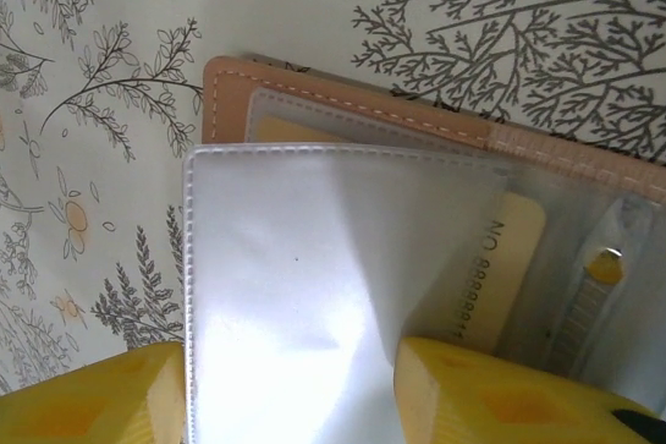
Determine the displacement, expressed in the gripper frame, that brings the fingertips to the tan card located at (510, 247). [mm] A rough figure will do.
Right: 37mm; up: 27mm; back: 1mm.
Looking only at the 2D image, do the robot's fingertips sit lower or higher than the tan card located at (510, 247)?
Lower.
